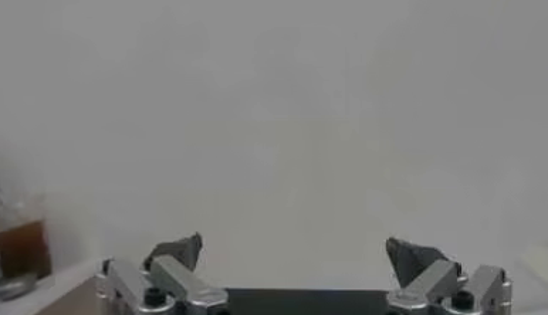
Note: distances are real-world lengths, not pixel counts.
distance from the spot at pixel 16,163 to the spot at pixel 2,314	26 cm.
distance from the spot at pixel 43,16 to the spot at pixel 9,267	37 cm.
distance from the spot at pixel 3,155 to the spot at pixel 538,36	80 cm.
